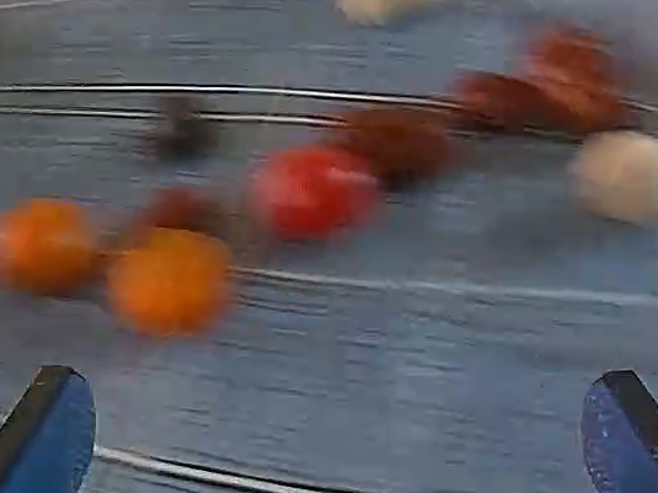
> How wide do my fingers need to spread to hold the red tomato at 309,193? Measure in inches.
1.5 inches.
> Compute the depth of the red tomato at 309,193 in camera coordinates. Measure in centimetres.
23.2 centimetres.
